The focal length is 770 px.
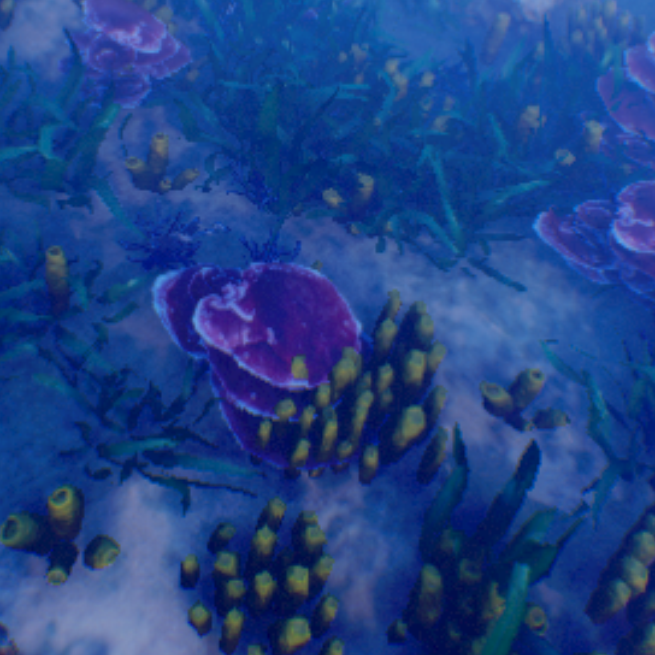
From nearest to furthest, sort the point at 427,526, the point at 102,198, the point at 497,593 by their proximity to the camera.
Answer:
the point at 497,593 < the point at 427,526 < the point at 102,198

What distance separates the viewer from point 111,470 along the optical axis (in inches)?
205

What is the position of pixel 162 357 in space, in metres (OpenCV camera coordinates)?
(-1.24, 0.19, 5.78)

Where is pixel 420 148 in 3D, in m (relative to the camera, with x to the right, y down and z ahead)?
(0.83, -1.66, 6.89)

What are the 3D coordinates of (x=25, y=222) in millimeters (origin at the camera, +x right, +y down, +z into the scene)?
(-2524, -892, 6211)

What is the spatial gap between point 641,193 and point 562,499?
2795 millimetres

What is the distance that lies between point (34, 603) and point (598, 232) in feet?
17.7

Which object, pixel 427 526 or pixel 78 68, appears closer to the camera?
pixel 427 526

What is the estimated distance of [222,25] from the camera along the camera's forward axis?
793 centimetres

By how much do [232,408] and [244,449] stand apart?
12.5 inches

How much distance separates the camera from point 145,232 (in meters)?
6.21

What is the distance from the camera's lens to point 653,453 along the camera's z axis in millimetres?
6217

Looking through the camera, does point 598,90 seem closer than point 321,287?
No

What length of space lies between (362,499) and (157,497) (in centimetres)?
136

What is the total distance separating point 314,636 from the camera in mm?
4884

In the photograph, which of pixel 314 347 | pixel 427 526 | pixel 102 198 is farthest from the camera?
pixel 102 198

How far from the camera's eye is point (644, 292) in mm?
6812

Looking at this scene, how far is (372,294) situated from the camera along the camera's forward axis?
6.58 metres

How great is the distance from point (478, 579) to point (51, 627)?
96.1 inches

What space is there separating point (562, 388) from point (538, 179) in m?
2.10

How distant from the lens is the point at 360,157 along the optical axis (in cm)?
701

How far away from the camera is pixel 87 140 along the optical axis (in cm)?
598

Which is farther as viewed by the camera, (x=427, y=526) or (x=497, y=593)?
(x=427, y=526)
